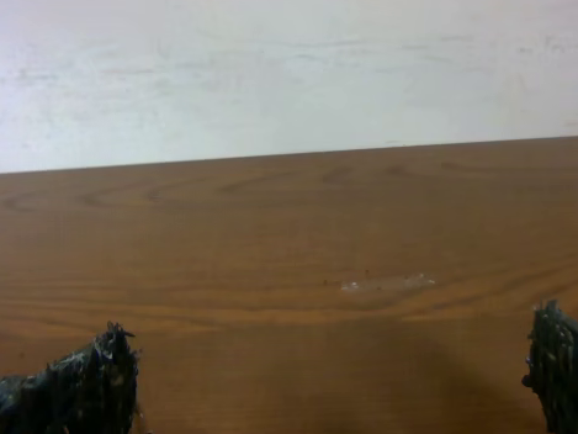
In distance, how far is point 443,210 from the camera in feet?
1.438

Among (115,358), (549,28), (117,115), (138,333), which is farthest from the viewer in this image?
(117,115)

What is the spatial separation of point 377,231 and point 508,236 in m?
0.131

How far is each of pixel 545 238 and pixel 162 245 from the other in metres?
0.395

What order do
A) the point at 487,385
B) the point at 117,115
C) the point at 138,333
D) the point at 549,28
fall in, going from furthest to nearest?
the point at 117,115
the point at 549,28
the point at 138,333
the point at 487,385

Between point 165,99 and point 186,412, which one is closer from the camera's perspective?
point 186,412

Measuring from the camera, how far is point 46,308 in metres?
0.376

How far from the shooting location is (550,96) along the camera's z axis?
54.0 cm

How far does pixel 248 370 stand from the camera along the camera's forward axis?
0.955 ft

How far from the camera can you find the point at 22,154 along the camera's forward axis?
64.7 cm

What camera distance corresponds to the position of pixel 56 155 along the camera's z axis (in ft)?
2.113

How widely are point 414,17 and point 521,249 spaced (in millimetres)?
327

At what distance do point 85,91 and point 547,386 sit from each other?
64.9 cm

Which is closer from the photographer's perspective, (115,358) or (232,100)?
(115,358)

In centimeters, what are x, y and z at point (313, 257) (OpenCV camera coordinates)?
(2.5, 3.9, 39.4)

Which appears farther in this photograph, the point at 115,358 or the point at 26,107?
the point at 26,107

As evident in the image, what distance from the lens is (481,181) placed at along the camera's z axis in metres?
0.483

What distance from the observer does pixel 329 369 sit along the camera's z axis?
0.927 ft

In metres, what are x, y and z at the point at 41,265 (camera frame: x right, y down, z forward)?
(-0.257, 0.051, 0.436)

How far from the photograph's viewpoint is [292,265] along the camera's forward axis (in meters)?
0.386

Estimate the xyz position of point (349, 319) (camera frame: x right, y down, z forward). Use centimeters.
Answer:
(4.9, 8.3, 31.9)

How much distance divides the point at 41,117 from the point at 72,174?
9.1cm

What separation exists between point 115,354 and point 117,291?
1.047 ft
